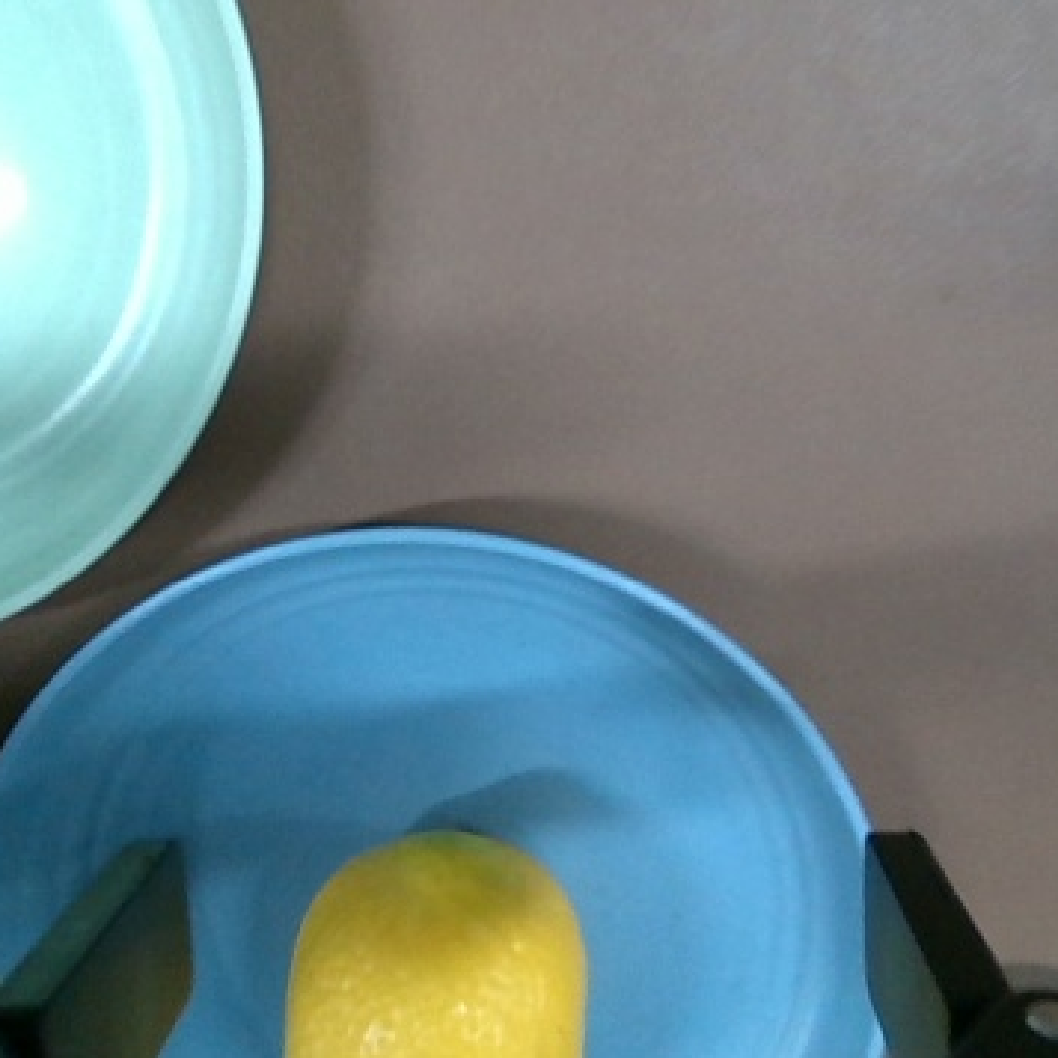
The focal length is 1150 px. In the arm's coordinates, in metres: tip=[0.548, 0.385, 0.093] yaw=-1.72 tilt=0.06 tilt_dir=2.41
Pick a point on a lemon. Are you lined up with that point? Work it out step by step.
Lemon: pixel (438, 985)
Where the gripper would land: (560, 666)
Error right in the picture ~ -0.020 m
Error up in the picture ~ -0.043 m
Picture right, in the arm's axes = (cos(yaw), sin(yaw)) = (cos(-1.72), sin(-1.72)) = (-0.149, -0.989)
Picture up, in the arm's axes = (-sin(yaw), cos(yaw)) = (0.989, -0.149)
Move = error right * picture right + error up * picture up = -0.020 * (-0.149, -0.989) + (-0.043) * (0.989, -0.149) = (-0.040, 0.026) m
Goal = tip + move = (0.548, 0.385) + (-0.040, 0.026) = (0.508, 0.411) m
Length of the move = sqrt((-0.040)**2 + 0.026**2) = 0.048 m
Lined up (within 0.02 m)? 0.048 >= 0.02, so no
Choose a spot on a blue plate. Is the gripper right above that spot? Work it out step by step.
Blue plate: pixel (661, 726)
Where the gripper would land: (560, 666)
Error right in the picture ~ 0.020 m
Error up in the picture ~ -0.013 m
Picture right, in the arm's axes = (cos(yaw), sin(yaw)) = (cos(-1.72), sin(-1.72)) = (-0.149, -0.989)
Picture up, in the arm's axes = (-sin(yaw), cos(yaw)) = (0.989, -0.149)
Move = error right * picture right + error up * picture up = 0.020 * (-0.149, -0.989) + (-0.013) * (0.989, -0.149) = (-0.016, -0.018) m
Goal = tip + move = (0.548, 0.385) + (-0.016, -0.018) = (0.532, 0.367) m
Length of the move = sqrt((-0.016)**2 + (-0.018)**2) = 0.024 m
Lined up (within 0.02 m)? 0.024 >= 0.02, so no
